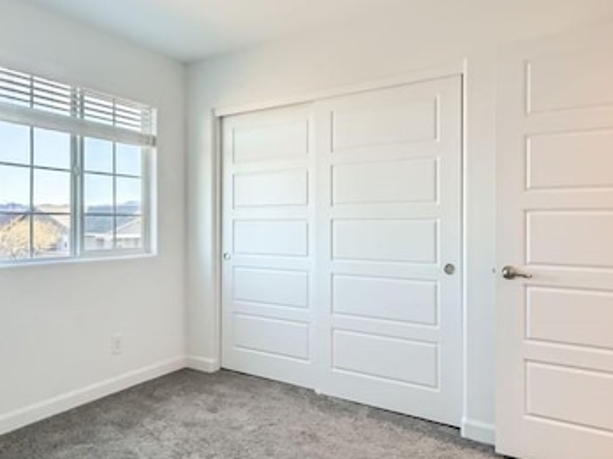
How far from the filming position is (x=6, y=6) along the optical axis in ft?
8.84

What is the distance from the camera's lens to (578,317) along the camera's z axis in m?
2.54

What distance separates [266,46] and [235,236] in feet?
4.88

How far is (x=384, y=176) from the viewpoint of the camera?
129 inches

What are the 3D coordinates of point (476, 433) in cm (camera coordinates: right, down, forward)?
(94, 116, 289)

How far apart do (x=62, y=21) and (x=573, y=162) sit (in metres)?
3.09

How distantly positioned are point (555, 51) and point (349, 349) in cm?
212

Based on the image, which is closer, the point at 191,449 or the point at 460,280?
the point at 191,449

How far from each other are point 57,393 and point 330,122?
8.49ft

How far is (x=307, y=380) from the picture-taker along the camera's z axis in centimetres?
361

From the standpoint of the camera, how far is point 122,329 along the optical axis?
3463 mm

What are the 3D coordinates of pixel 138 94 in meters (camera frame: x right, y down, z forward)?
(-1.30, -1.03, 3.59)

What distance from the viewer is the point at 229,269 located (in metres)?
3.98

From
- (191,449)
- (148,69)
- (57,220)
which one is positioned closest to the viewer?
(191,449)

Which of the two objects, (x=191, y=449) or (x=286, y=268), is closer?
(x=191, y=449)

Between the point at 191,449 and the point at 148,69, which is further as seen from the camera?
the point at 148,69

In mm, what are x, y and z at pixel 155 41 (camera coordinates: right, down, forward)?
(-1132, -1398, 3519)

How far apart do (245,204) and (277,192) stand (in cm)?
32

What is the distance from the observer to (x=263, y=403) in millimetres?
3294

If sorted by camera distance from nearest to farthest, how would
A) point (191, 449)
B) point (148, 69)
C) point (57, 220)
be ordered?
point (191, 449), point (57, 220), point (148, 69)

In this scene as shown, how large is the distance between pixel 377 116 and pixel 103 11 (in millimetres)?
1899

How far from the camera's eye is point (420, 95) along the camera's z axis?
3157 millimetres

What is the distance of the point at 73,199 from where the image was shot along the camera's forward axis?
10.4ft
